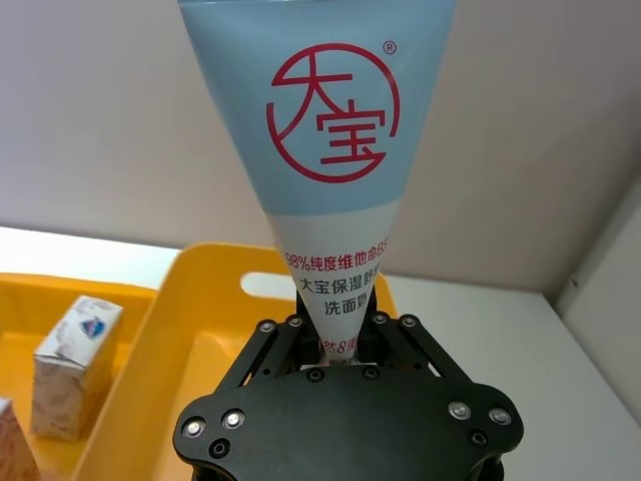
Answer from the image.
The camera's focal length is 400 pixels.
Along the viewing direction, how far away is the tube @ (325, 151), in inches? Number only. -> 4.4
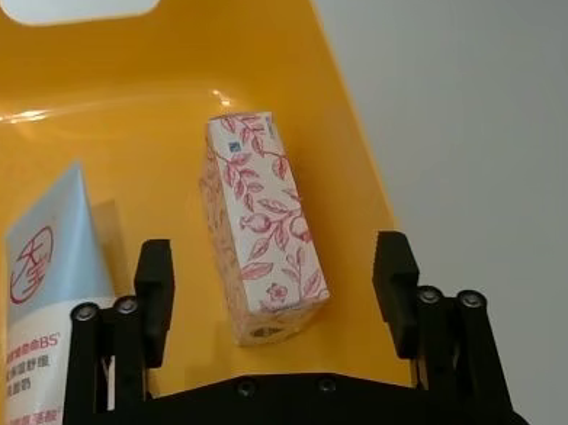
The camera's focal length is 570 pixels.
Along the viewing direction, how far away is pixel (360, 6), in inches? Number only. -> 16.6
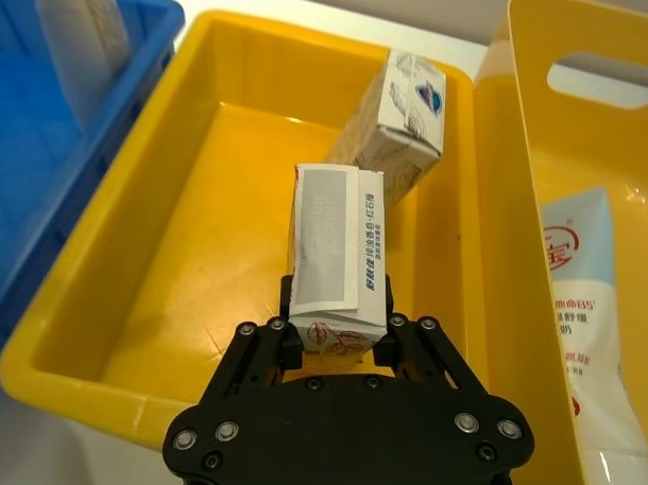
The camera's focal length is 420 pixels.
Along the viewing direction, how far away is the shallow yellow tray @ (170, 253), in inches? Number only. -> 9.6
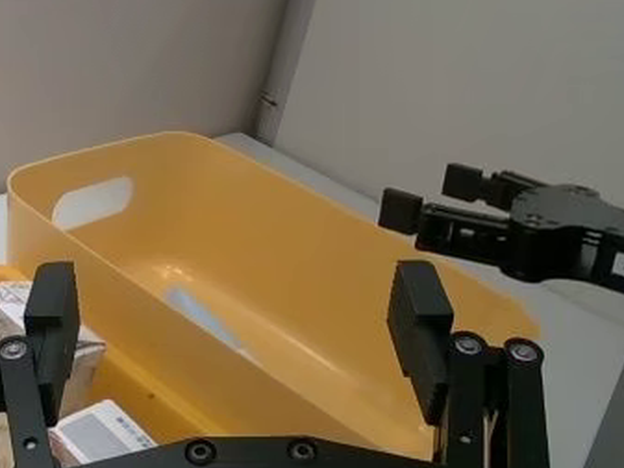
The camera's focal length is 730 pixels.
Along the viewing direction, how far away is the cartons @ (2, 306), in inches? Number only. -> 13.0
